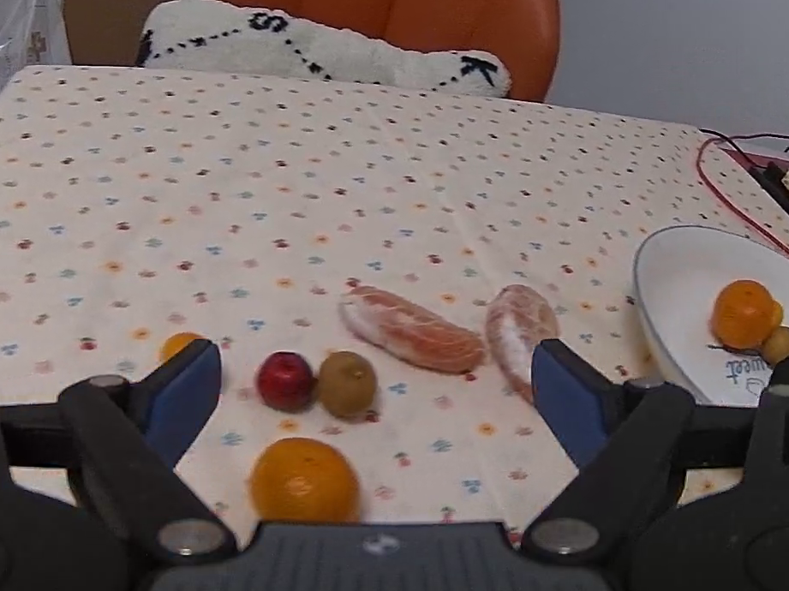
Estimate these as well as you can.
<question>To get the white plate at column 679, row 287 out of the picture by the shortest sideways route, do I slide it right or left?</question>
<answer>Right.</answer>
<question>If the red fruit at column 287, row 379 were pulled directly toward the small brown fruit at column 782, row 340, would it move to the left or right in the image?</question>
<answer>Right.</answer>
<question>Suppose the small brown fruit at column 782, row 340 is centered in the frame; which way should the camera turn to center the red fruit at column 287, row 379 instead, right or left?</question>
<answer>Left.</answer>
